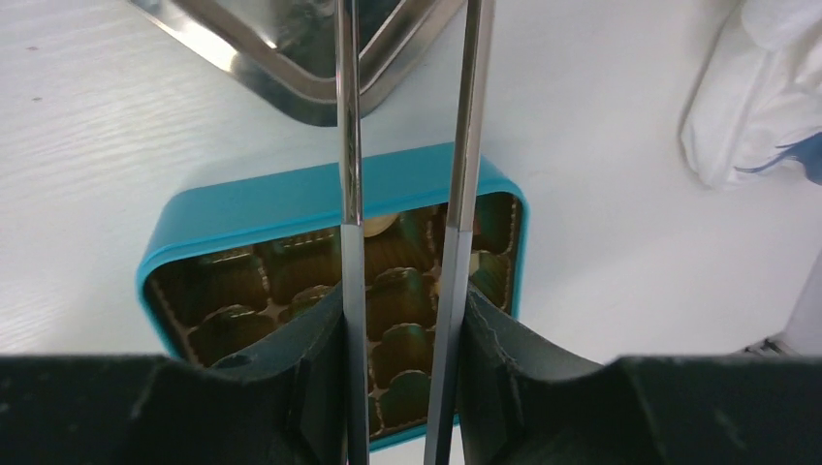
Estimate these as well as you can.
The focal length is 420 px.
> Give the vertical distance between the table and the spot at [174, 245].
53 mm
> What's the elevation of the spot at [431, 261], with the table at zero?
46 mm
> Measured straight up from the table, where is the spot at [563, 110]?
0 mm
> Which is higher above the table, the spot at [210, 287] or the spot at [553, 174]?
the spot at [210, 287]
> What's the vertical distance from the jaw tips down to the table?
103 mm
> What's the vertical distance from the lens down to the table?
216 mm
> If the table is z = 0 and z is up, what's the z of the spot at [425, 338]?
41 mm
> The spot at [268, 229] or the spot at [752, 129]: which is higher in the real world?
the spot at [268, 229]
